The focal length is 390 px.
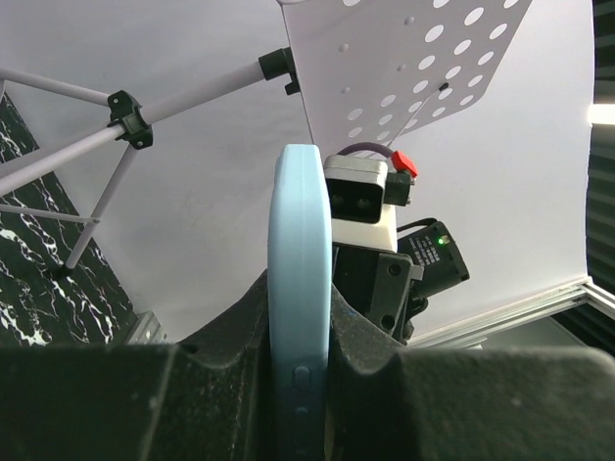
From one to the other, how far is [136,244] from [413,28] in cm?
61.8

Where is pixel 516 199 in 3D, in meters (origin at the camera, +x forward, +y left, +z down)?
(0.771, -0.420, -0.063)

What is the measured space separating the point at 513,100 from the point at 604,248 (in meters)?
2.507

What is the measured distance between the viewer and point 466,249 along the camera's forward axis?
0.806 meters

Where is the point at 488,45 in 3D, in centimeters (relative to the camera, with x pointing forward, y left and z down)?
(44.3, -20.9, -21.4)

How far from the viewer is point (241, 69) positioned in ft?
1.295

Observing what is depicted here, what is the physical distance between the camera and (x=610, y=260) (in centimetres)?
255.2

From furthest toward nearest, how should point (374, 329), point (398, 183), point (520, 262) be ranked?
point (520, 262)
point (398, 183)
point (374, 329)

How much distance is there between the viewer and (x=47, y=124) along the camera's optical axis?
0.663 meters

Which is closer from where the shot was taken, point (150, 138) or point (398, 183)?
point (398, 183)

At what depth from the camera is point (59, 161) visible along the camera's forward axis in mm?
353

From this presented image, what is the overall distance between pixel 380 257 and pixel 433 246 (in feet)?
0.319

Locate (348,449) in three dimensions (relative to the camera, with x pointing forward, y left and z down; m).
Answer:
(0.066, -0.007, 0.038)

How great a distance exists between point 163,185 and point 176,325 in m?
0.316

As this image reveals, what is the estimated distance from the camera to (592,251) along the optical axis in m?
2.665

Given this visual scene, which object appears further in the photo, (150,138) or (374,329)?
(150,138)

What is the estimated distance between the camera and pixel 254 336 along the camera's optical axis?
8.3cm

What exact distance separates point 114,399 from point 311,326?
5.9 cm

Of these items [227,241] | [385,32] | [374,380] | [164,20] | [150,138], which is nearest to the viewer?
[374,380]

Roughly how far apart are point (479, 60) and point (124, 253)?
2.249 ft

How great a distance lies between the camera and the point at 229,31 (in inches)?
25.16

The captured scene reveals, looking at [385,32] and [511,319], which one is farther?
[511,319]

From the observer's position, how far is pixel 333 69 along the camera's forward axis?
0.373m
